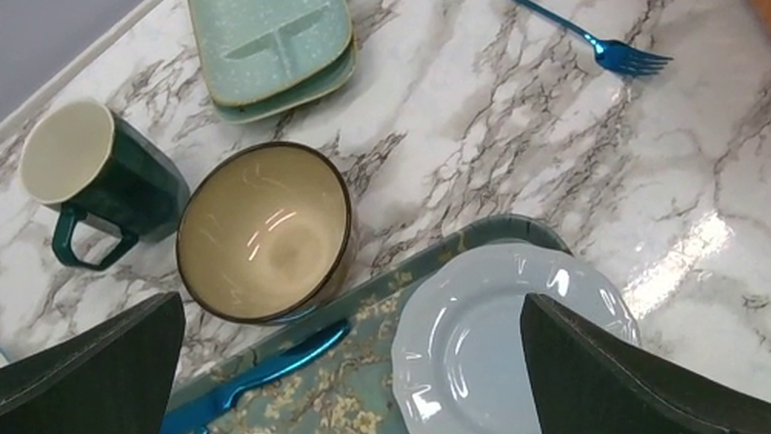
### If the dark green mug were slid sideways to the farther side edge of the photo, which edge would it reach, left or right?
Right

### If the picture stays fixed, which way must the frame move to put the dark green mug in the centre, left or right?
Left

